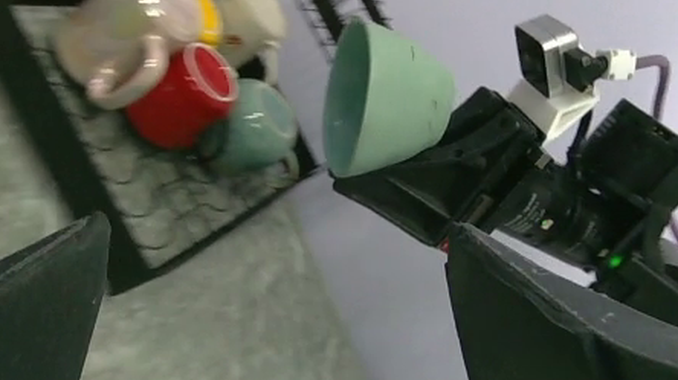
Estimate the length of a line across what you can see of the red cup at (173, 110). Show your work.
Real size: about 11.6 cm
Edge pixels: (146, 138), (225, 59)
Size in the image = sqrt((225 - 146)^2 + (138 - 59)^2) = 112 px
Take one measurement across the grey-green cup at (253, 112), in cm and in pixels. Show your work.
Real size: about 10.4 cm
Edge pixels: (247, 171), (257, 80)
Size in the image = sqrt((257 - 247)^2 + (171 - 80)^2) = 92 px
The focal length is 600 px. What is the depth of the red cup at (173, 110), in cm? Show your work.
Distance from the camera = focal length * real size / size in the image = 600 * 11.6 / 112 = 62.1 cm
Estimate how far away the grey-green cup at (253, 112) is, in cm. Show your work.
Distance from the camera = focal length * real size / size in the image = 600 * 10.4 / 92 = 67.8 cm
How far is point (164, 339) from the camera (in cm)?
54.6
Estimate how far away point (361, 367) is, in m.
0.828
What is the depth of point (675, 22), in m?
0.693
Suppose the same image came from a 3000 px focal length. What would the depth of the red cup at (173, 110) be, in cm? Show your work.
Distance from the camera = focal length * real size / size in the image = 3000 * 11.6 / 112 = 310.7 cm
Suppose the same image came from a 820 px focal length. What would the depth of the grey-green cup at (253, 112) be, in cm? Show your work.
Distance from the camera = focal length * real size / size in the image = 820 * 10.4 / 92 = 92.7 cm
